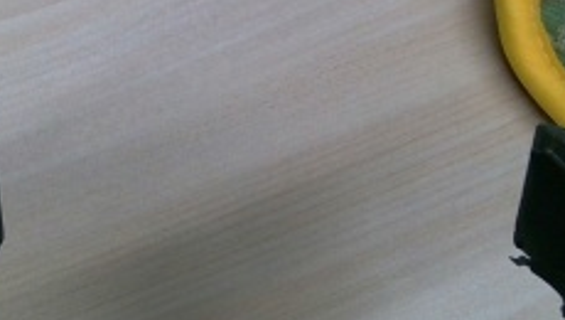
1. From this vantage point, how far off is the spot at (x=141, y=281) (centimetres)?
13.5 cm
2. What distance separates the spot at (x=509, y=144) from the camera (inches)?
6.2 in
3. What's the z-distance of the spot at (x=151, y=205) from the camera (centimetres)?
13.9 cm
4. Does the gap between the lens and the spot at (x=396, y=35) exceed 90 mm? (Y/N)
Y
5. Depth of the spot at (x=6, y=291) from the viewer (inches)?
5.1 in
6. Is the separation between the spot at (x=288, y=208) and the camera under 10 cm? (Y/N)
N
